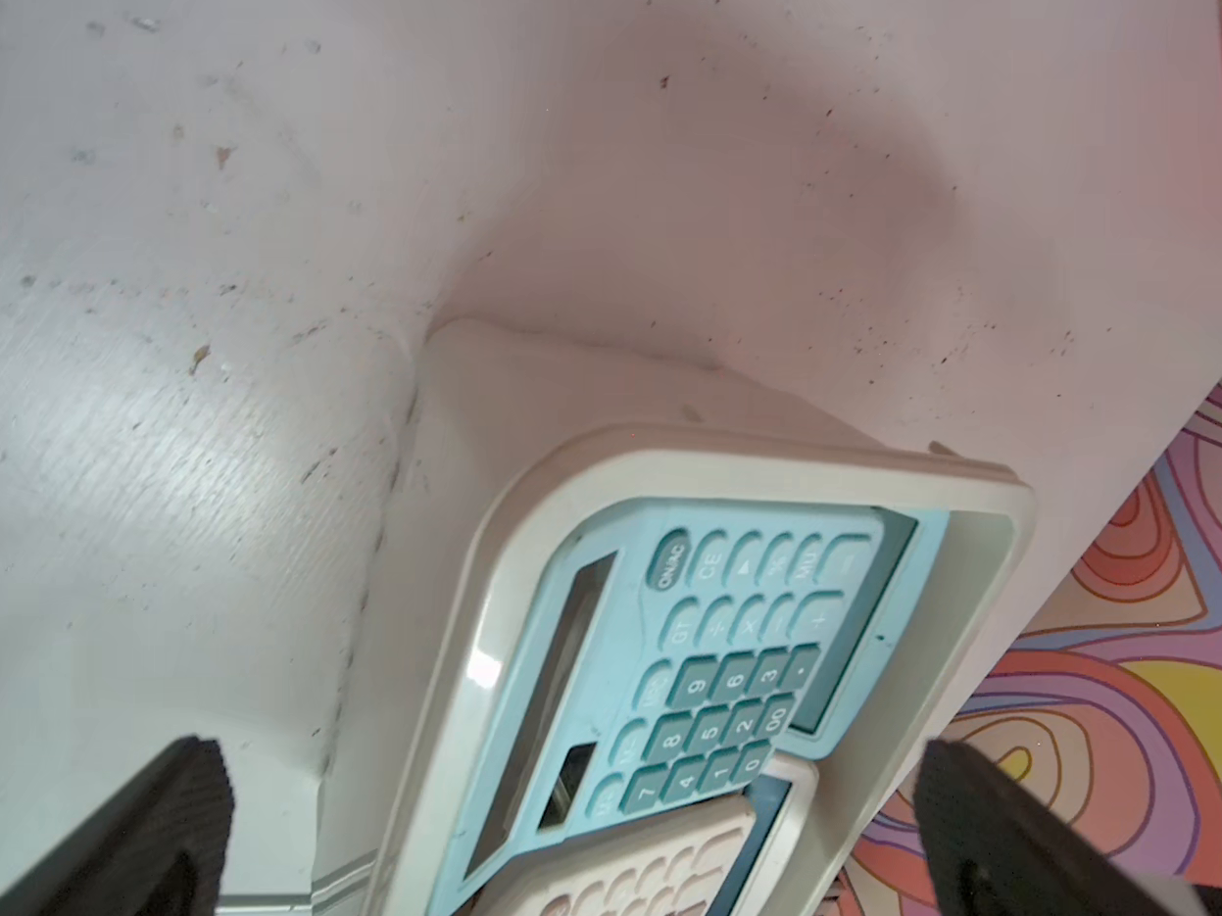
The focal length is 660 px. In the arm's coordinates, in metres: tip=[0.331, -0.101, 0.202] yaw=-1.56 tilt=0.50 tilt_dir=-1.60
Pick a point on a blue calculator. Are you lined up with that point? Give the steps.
Blue calculator: at (717, 620)
Where the gripper would land: (494, 575)
Gap right in the image: about 0.070 m
Gap up in the image: about -0.056 m
Image right, in the arm's axes = (cos(yaw), sin(yaw)) = (cos(-1.56), sin(-1.56)) = (0.011, -1.000)
Image up, in the arm's axes = (-sin(yaw), cos(yaw)) = (1.000, 0.011)
Move = gap right * image right + gap up * image up = 0.070 * (0.011, -1.000) + (-0.056) * (1.000, 0.011) = (-0.055, -0.071) m
Target = tip + move = (0.331, -0.101) + (-0.055, -0.071) = (0.276, -0.172) m
Length of the move = sqrt((-0.055)^2 + (-0.071)^2) = 0.090 m
Lined up (within 0.02 m)? 0.090 >= 0.02, so no
